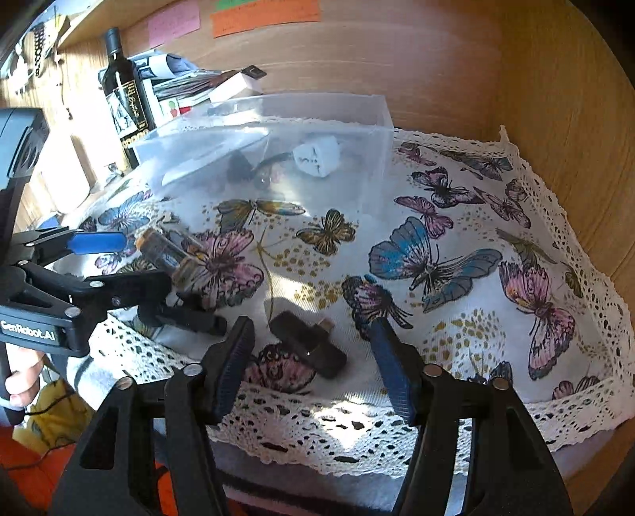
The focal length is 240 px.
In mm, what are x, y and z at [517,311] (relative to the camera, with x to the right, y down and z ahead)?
(132, 31, 114)

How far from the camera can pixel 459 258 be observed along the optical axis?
0.506 feet

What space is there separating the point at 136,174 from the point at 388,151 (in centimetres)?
36.8

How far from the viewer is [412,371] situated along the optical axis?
0.074 meters

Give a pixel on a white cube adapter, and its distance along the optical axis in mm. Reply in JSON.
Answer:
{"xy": [317, 157], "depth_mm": 167}

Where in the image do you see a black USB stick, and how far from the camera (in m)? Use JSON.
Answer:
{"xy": [307, 343], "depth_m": 0.117}

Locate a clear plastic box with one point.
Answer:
[373, 158]

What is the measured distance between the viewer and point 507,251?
0.132 meters

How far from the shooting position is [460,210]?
196 mm

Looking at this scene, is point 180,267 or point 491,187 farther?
point 491,187

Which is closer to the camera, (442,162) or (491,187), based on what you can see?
(491,187)

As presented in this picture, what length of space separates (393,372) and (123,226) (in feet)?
0.922

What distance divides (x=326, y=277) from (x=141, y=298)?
4.31 inches

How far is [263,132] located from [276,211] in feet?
0.213

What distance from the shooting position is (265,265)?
0.161 m

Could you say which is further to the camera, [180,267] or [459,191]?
[459,191]

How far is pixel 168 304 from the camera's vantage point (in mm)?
139

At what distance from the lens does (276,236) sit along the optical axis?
0.179 m

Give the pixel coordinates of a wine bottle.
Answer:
[125, 95]

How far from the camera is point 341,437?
8.3 centimetres

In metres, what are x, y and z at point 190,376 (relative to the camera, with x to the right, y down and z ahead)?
(-0.041, 0.037, 0.068)
